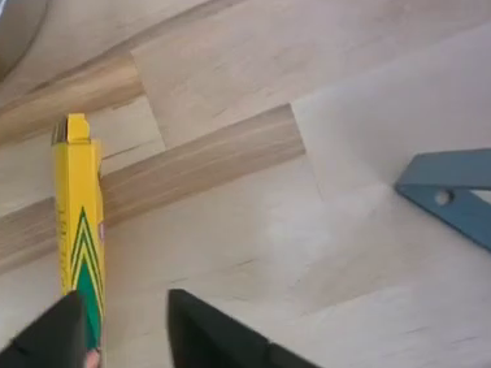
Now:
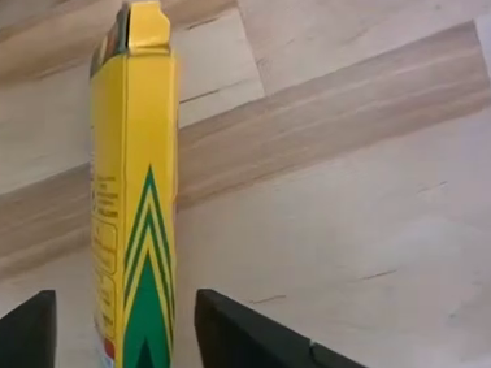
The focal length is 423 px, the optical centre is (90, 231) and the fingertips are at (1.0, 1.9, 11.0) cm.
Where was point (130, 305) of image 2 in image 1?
[76, 285]
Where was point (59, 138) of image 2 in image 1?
[35, 179]
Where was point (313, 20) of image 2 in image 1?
[193, 102]
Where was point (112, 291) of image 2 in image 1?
[65, 278]
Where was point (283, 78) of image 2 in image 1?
[177, 138]
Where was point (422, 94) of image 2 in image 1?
[263, 147]
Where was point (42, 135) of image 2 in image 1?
[24, 178]
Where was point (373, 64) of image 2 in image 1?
[232, 129]
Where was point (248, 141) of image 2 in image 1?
[158, 178]
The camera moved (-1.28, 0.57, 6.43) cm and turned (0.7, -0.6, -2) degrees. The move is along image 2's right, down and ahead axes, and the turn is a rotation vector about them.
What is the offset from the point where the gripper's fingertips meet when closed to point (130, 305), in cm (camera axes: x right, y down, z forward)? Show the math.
In image 1: (76, 285)
Lens distortion: small
Without the rotation = (76, 285) rotated by (-0.7, 0.6, 2) degrees = (78, 290)
Parallax in x = 78 - 130 = -52 px
Pixels from centre = 78 - 90 = -12 px
Depth = (focal length * move right - pixels from centre * move ahead) / parallax = (423 * (-1.28) - (-12) * 6.43) / (-52) = (-541.44 - (-77.16)) / (-52) = -464.28 / (-52) = 8.9 cm
Right of the camera = (x - centre x) * depth / focal length = (130 - 90) * 8.9 / 423 = 0.8 cm
Down from the camera = (y - centre y) * depth / focal length = (305 - 231) * 8.9 / 423 = 1.6 cm
From the fingertips = (right, down, depth) - fingertips = (0.8, 1.6, 8.9) - (1.0, 1.9, 11.0) = (-0.2, -0.3, -2.1) cm
Is that point where the fingertips would close? maybe
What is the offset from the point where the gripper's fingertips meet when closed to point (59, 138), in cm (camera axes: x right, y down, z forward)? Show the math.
In image 1: (35, 179)
Lens distortion: small
Without the rotation = (35, 179) rotated by (-0.7, 0.6, 2) degrees = (41, 182)
Parallax in y = 182 - 138 = 44 px
Pixels from centre = 182 - 231 = -49 px
Depth = (focal length * move down - pixels from centre * move ahead) / parallax = (423 * 0.57 - (-49) * 6.43) / 44 = (241.11 - (-315.07)) / 44 = 556.18 / 44 = 12.6 cm
Right of the camera = (x - centre x) * depth / focal length = (59 - 90) * 12.6 / 423 = -0.9 cm
Down from the camera = (y - centre y) * depth / focal length = (138 - 231) * 12.6 / 423 = -2.8 cm
From the fingertips = (right, down, depth) - fingertips = (-0.9, -2.8, 12.6) - (1.0, 1.9, 11.0) = (-1.9, -4.7, 1.6) cm
Is that point where the fingertips would close? no
